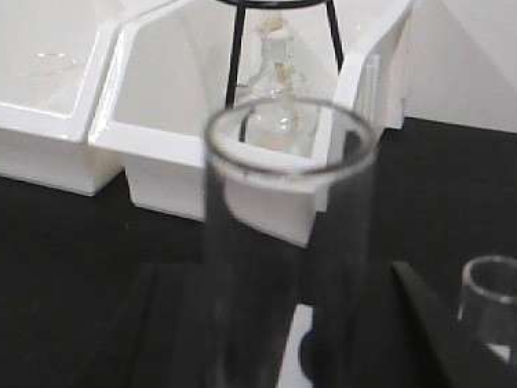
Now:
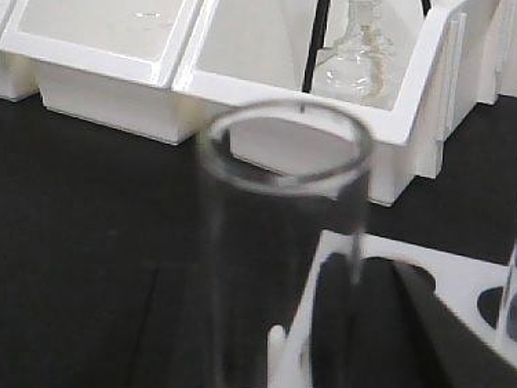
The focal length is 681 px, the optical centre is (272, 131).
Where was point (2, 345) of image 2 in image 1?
out of view
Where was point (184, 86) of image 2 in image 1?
[100, 139]
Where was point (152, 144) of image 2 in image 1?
[66, 196]
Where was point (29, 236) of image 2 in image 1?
out of view
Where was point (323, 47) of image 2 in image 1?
[237, 85]
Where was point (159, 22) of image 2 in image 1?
[60, 59]
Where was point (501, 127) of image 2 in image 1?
[410, 153]
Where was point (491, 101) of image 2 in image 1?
[399, 126]
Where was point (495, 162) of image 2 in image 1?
[410, 190]
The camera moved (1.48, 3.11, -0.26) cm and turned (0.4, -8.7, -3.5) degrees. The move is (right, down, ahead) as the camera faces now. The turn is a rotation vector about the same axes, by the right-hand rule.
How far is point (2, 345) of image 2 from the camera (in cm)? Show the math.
Match in image 1: out of view, so can't triangulate
Estimated depth ≈ 29.7 cm
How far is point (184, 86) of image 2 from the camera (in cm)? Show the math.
Match in image 1: (100, 139)
Lens distortion: small
Corrected for the turn = (100, 139) rotated by (-0.4, 8.7, 3.5) degrees = (206, 136)
Shift in y = 136 − 86 = 50 px
Pixels from centre = 136 − 131 = 5 px
Depth = (focal length × move down − pixels from centre × move ahead) ÷ shift = (681 × 3.11 − 5 × (-0.26)) ÷ 50 = (2117.91 − (-1.3)) ÷ 50 = 2119.21 ÷ 50 = 42.4 cm
